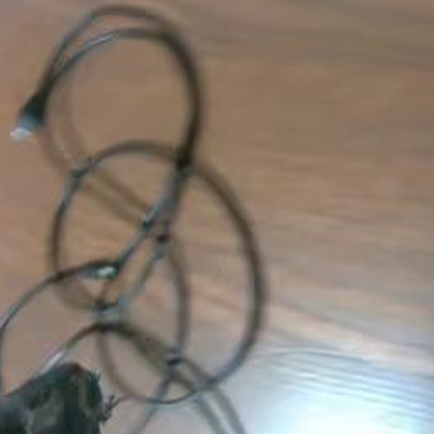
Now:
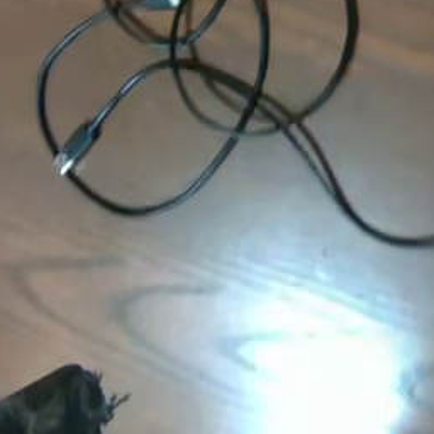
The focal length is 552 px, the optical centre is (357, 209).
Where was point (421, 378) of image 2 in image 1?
out of view
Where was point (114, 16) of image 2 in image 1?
[59, 281]
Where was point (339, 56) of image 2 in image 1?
[247, 324]
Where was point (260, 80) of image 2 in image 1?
[178, 345]
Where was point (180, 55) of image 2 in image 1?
[110, 318]
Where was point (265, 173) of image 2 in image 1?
out of view
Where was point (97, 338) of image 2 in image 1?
out of view
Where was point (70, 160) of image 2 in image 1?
hidden
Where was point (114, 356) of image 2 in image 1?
out of view
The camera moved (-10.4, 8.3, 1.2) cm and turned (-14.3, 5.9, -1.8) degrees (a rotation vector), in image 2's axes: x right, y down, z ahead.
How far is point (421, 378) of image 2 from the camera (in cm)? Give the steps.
Match in image 1: out of view, so can't triangulate
Depth by eye ~ 39.9 cm
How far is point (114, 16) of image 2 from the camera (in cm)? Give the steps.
Match in image 1: (59, 281)
Lens distortion: small
With the camera's turn undone = (59, 281) rotated by (14.3, -5.9, 1.8) degrees = (-20, 132)
Disparity in x = -20 - 114 = -134 px
Pixels from centre = -20 - 357 = -377 px
Depth = (focal length * move right - pixels from centre * move ahead) / disparity = (552 * (-10.4) - (-377) * 1.2) / (-134) = (-5740.8 - (-452.4)) / (-134) = -5288.4 / (-134) = 39.5 cm
